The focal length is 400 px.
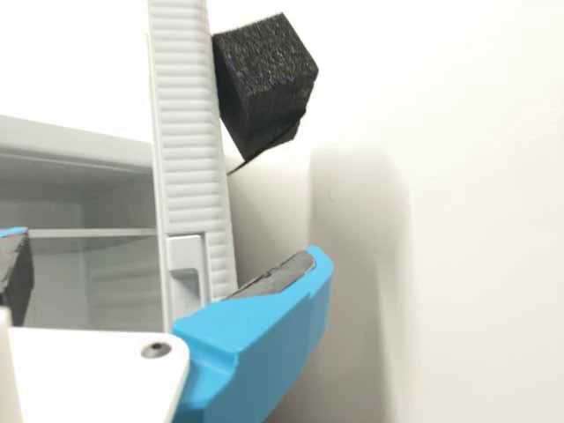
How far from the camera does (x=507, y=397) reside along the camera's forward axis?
14.8 centimetres

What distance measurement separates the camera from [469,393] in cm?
15.7

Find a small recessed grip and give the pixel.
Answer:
(184, 265)

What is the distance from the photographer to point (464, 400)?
158 millimetres

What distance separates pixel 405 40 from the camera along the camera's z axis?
0.18 meters

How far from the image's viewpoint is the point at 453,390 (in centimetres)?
16.1
